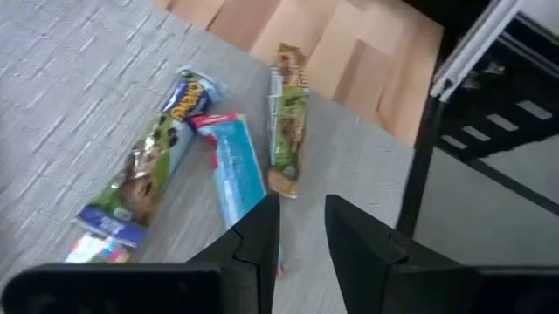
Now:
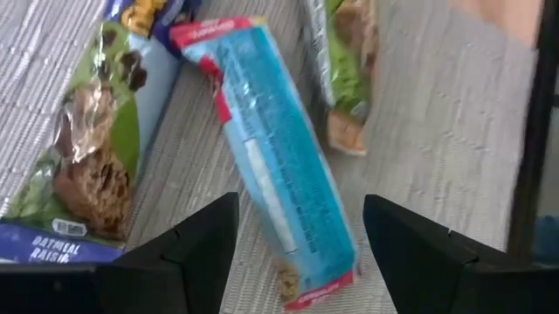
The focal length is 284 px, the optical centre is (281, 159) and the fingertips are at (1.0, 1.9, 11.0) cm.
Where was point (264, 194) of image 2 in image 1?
[230, 210]
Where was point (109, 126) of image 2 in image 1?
[155, 163]
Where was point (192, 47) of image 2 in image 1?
[203, 128]
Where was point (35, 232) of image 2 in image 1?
[104, 214]
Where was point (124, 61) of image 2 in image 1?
[168, 132]
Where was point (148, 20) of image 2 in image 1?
[184, 113]
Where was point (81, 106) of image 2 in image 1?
[142, 151]
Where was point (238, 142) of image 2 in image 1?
[219, 180]
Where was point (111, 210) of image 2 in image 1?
[147, 207]
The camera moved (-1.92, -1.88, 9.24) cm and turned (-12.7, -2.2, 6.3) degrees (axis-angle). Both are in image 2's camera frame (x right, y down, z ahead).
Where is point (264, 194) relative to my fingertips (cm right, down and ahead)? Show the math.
In image 1: (230, 210)
Lens distortion: small
Corrected for the turn = (230, 210) rotated by (12.7, 2.2, -6.3) degrees = (244, 151)
Parallax in y = 151 − 194 = -43 px
Pixels from centre = 151 − 159 = -8 px
Depth = (focal length × move down − pixels from centre × move ahead) ÷ parallax = (284 × (-1.88) − (-8) × 9.24) ÷ (-43) = (-533.92 − (-73.92)) ÷ (-43) = -460 ÷ (-43) = 10.7 cm
Right of the camera = (x − centre x) × depth ÷ focal length = (264 − 281) × 10.7 ÷ 284 = -0.6 cm
Down from the camera = (y − centre y) × depth ÷ focal length = (194 − 159) × 10.7 ÷ 284 = 1.3 cm
Offset = (right, down, depth) − fingertips = (-0.6, 1.3, 10.7) − (1.0, 1.9, 11.0) = (-1.6, -0.6, -0.3) cm
If I closed now, would that point be between the fingertips? yes
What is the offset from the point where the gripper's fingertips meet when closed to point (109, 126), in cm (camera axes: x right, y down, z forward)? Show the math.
In image 1: (155, 163)
Lens distortion: small
Corrected for the turn = (155, 163) rotated by (12.7, 2.2, -6.3) degrees = (164, 113)
Parallax in x = 164 − 109 = 55 px
Pixels from centre = 164 − 281 = -117 px
Depth = (focal length × move right − pixels from centre × move ahead) ÷ parallax = (284 × (-1.92) − (-117) × 9.24) ÷ 55 = (-545.28 − (-1081.08)) ÷ 55 = 535.8 ÷ 55 = 9.7 cm
Right of the camera = (x − centre x) × depth ÷ focal length = (109 − 281) × 9.7 ÷ 284 = -5.9 cm
Down from the camera = (y − centre y) × depth ÷ focal length = (126 − 159) × 9.7 ÷ 284 = -1.1 cm
Offset = (right, down, depth) − fingertips = (-5.9, -1.1, 9.7) − (1.0, 1.9, 11.0) = (-6.9, -3.0, -1.3) cm
If I closed now, would that point be between the fingertips? no
